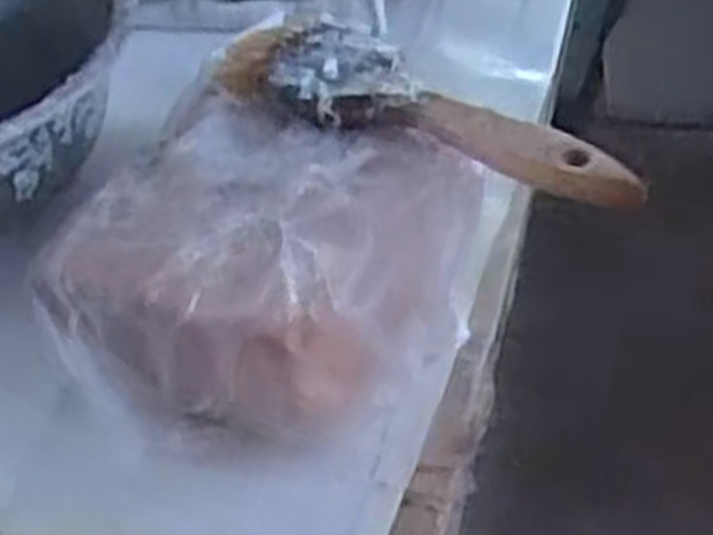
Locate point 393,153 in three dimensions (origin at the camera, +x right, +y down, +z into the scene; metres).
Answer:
(0.013, -0.042, 0.463)

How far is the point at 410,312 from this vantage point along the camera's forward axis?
0.43m

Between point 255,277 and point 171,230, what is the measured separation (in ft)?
0.14

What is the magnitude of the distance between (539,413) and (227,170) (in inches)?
41.88

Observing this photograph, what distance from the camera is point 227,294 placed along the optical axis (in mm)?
409

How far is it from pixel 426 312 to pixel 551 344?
3.433 feet

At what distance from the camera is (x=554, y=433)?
4.855 ft

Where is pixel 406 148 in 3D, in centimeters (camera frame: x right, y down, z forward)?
(1.8, -4.4, 46.6)

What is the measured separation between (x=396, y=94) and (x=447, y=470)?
138 mm

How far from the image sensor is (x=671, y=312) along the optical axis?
1483 mm

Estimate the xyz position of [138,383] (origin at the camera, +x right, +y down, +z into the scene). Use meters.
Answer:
(-0.076, 0.040, 0.433)

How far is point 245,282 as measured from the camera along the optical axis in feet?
1.36

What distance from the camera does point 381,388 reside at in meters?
0.41

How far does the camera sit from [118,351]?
43.0 centimetres

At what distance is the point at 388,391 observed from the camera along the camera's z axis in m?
0.42

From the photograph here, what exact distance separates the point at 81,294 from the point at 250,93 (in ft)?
0.37

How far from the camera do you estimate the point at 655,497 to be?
4.868ft

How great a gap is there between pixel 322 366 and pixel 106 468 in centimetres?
9.1
